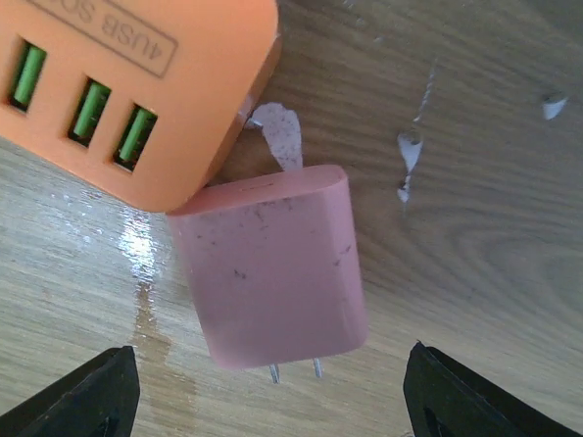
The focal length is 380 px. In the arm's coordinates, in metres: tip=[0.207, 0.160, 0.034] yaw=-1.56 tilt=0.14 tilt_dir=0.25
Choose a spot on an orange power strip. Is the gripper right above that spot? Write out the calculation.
Orange power strip: pixel (135, 93)
Spot straight below the gripper: (273, 368)
Offset right in the picture ≈ -0.023 m
Offset up in the picture ≈ 0.064 m
Picture right, in the arm's axes = (cos(yaw), sin(yaw)) = (cos(-1.56), sin(-1.56)) = (0.011, -1.000)
Picture up, in the arm's axes = (-sin(yaw), cos(yaw)) = (1.000, 0.011)
Move = offset right · picture right + offset up · picture up = -0.023 · (0.011, -1.000) + 0.064 · (1.000, 0.011) = (0.064, 0.024) m
Goal = tip + move = (0.207, 0.160) + (0.064, 0.024) = (0.271, 0.184) m
Distance to move = √(0.064² + 0.024²) = 0.068 m
Lined up (within 0.02 m)? 0.068 ≥ 0.02, so no
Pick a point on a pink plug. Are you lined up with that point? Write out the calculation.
Pink plug: pixel (266, 244)
Spot straight below the gripper: (273, 368)
Offset right in the picture ≈ -0.001 m
Offset up in the picture ≈ 0.034 m
Picture right, in the arm's axes = (cos(yaw), sin(yaw)) = (cos(-1.56), sin(-1.56)) = (0.011, -1.000)
Picture up, in the arm's axes = (-sin(yaw), cos(yaw)) = (1.000, 0.011)
Move = offset right · picture right + offset up · picture up = -0.001 · (0.011, -1.000) + 0.034 · (1.000, 0.011) = (0.034, 0.001) m
Goal = tip + move = (0.207, 0.160) + (0.034, 0.001) = (0.241, 0.161) m
Distance to move = √(0.034² + 0.001²) = 0.034 m
Lined up (within 0.02 m)? 0.034 ≥ 0.02, so no
